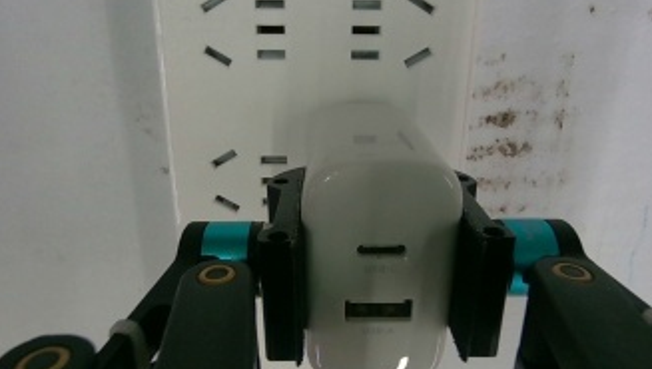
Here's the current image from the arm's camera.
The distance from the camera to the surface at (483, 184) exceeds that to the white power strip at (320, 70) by forty-two millimetres.
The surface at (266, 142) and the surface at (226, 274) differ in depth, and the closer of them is the surface at (226, 274).
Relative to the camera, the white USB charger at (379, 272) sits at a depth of eighty-five millimetres.
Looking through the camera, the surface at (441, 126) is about one hundred twenty-four millimetres away.
